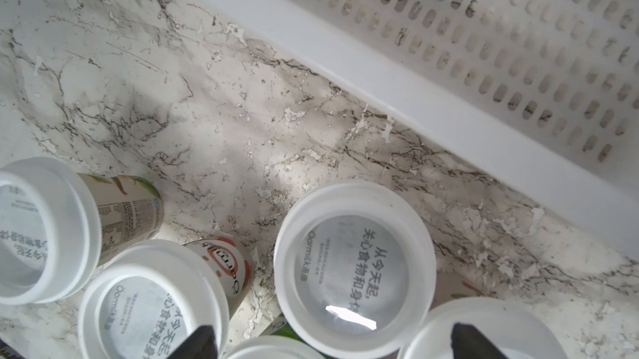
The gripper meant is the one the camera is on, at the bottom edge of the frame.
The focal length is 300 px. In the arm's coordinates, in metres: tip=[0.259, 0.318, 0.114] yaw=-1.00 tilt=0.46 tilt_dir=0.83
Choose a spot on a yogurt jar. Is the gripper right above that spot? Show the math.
Yogurt jar: at (353, 259)
Where the gripper would land: (338, 302)
Error right in the picture ≈ 0.006 m
Error up in the picture ≈ 0.019 m
Picture right, in the arm's axes = (cos(yaw), sin(yaw)) = (cos(-1.00), sin(-1.00)) = (0.540, -0.841)
Picture up, in the arm's axes = (-sin(yaw), cos(yaw)) = (0.841, 0.540)
Move = error right × picture right + error up × picture up = 0.006 × (0.540, -0.841) + 0.019 × (0.841, 0.540) = (0.019, 0.005) m
Target = tip + move = (0.259, 0.318) + (0.019, 0.005) = (0.278, 0.323) m
Distance to move = √(0.019² + 0.005²) = 0.01965 m
Lined up (within 0.02 m)? 0.01965 < 0.02, so yes
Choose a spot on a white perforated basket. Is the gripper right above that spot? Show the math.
White perforated basket: at (549, 39)
Where the gripper would land: (338, 302)
Error right in the picture ≈ 0.115 m
Error up in the picture ≈ 0.124 m
Picture right, in the arm's axes = (cos(yaw), sin(yaw)) = (cos(-1.00), sin(-1.00)) = (0.540, -0.841)
Picture up, in the arm's axes = (-sin(yaw), cos(yaw)) = (0.841, 0.540)
Move = error right × picture right + error up × picture up = 0.115 × (0.540, -0.841) + 0.124 × (0.841, 0.540) = (0.166, -0.030) m
Target = tip + move = (0.259, 0.318) + (0.166, -0.030) = (0.425, 0.288) m
Distance to move = √(0.166² + (-0.030)²) = 0.169 m
Lined up (within 0.02 m)? 0.169 ≥ 0.02, so no
